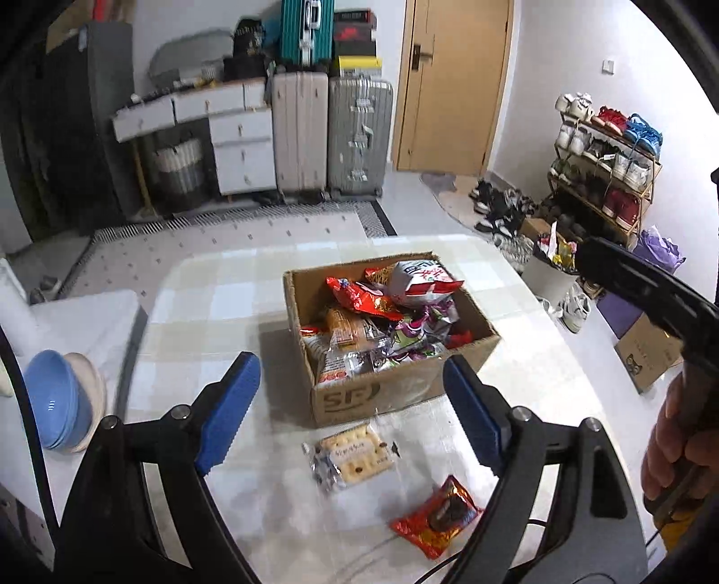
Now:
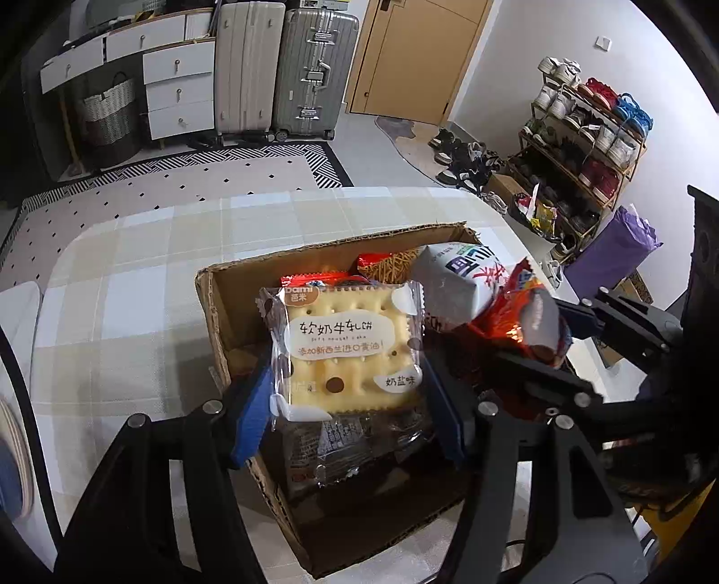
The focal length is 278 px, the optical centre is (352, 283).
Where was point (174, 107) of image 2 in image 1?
[240, 166]
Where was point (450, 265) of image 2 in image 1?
[405, 270]
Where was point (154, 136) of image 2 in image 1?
[222, 190]
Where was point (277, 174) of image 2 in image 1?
[332, 228]
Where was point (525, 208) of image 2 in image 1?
[546, 246]
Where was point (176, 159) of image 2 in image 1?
[243, 211]
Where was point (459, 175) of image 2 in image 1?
[494, 223]
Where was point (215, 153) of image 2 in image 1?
[277, 208]
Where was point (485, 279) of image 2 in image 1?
[420, 275]
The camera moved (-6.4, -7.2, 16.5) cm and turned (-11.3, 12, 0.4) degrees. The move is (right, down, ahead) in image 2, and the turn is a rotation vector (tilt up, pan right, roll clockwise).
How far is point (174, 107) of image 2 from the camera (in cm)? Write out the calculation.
Match in image 1: (240, 166)
Lens distortion: too large to triangulate
Depth ≈ 100.4 cm
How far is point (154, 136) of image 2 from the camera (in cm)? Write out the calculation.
Match in image 1: (222, 190)
Lens distortion: too large to triangulate
Depth ≈ 107.6 cm
